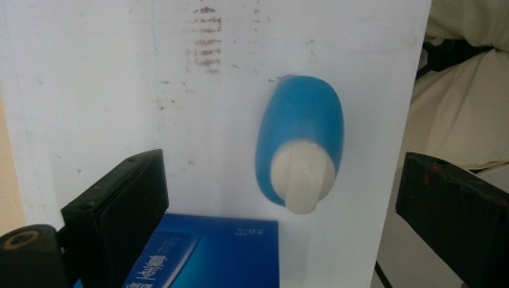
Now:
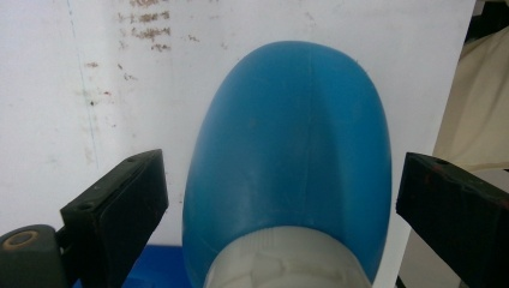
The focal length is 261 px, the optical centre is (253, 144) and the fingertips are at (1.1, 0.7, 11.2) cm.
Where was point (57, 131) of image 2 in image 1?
[134, 127]
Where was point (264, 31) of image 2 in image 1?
[283, 63]
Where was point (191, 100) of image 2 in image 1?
[231, 107]
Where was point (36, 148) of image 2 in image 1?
[118, 138]
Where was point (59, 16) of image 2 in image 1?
[148, 50]
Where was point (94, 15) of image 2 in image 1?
[170, 50]
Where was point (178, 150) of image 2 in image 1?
[219, 143]
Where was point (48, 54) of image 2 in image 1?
[136, 75]
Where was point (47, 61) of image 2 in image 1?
[135, 79]
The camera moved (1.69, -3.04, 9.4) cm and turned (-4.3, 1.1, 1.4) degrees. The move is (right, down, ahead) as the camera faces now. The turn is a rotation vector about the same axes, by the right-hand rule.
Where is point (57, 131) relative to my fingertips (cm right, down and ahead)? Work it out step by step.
Match in image 1: (134, 127)
Lens distortion: small
Without the rotation = (134, 127) rotated by (4.3, -1.1, -1.4) degrees = (126, 110)
Disparity in x = 126 - 57 = 69 px
Pixels from centre = 126 - 253 = -127 px
Depth = (focal length * move right - pixels from centre * move ahead) / disparity = (261 * 1.69 - (-127) * 9.4) / 69 = (441.09 - (-1193.8)) / 69 = 1634.89 / 69 = 23.7 cm
Right of the camera ≈ -18.1 cm
Down from the camera ≈ -1.2 cm
Offset = (right, down, depth) - fingertips = (-18.1, -1.2, 23.7) - (1.1, 0.7, 11.2) = (-19.2, -1.9, 12.5) cm
Between the fingers? no
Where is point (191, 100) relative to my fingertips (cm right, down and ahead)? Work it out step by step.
Match in image 1: (231, 107)
Lens distortion: small
Without the rotation = (231, 107) rotated by (4.3, -1.1, -1.4) degrees = (224, 87)
Disparity in x = 224 - 191 = 33 px
Pixels from centre = 224 - 253 = -29 px
Depth = (focal length * move right - pixels from centre * move ahead) / disparity = (261 * 1.69 - (-29) * 9.4) / 33 = (441.09 - (-272.6)) / 33 = 713.69 / 33 = 21.6 cm
Right of the camera = (x - centre x) * depth / focal length = (191 - 253) * 21.6 / 261 = -5.1 cm
Down from the camera = (y - centre y) * depth / focal length = (100 - 144) * 21.6 / 261 = -3.6 cm
Offset = (right, down, depth) - fingertips = (-5.1, -3.6, 21.6) - (1.1, 0.7, 11.2) = (-6.2, -4.3, 10.4) cm
Between the fingers? no
